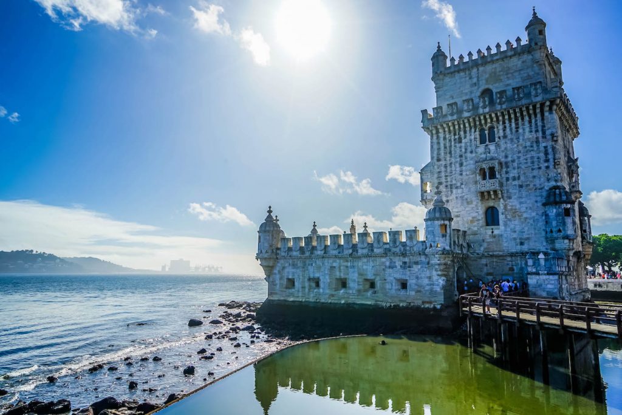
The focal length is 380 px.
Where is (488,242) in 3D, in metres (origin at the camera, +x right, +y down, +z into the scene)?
(11.98, 2.38, 26.03)

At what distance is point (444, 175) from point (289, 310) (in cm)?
1576

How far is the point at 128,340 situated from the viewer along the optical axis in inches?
1112

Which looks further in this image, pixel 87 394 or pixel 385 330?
pixel 385 330

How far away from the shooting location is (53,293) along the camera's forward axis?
252ft

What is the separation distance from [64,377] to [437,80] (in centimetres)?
3091

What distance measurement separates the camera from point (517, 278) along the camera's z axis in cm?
2480

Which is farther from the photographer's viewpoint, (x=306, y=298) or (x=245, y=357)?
(x=306, y=298)

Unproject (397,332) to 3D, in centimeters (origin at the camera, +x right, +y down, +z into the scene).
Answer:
(541, 779, 2406)

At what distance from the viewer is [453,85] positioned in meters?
29.5

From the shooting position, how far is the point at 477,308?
20219mm

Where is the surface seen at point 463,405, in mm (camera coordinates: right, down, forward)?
(5192, 6730, 13078)

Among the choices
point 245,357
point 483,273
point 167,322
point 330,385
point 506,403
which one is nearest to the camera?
point 506,403

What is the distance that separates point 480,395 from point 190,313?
36.6 meters

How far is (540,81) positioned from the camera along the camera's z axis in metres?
25.5

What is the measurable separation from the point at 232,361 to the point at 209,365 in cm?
122

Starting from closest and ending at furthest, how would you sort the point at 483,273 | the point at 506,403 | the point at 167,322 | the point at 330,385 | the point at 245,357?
1. the point at 506,403
2. the point at 330,385
3. the point at 245,357
4. the point at 483,273
5. the point at 167,322

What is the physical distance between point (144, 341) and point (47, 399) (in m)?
11.4

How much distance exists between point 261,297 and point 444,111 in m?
49.8

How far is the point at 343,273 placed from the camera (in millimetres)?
28453

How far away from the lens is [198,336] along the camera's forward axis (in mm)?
28422

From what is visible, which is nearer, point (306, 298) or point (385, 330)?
point (385, 330)

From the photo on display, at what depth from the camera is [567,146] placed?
91.0 ft
